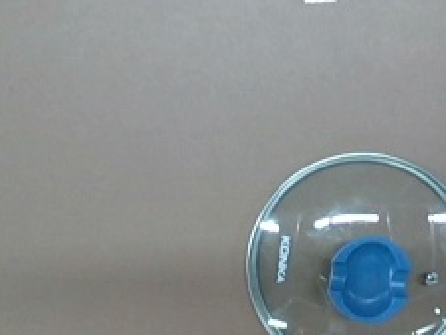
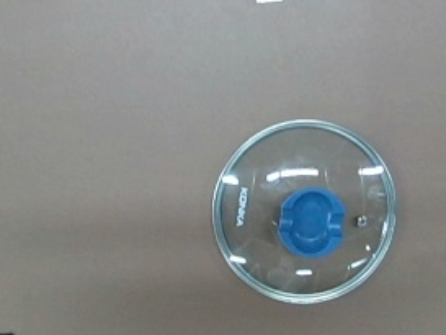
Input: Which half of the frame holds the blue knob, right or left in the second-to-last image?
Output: right
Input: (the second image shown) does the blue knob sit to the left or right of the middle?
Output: right
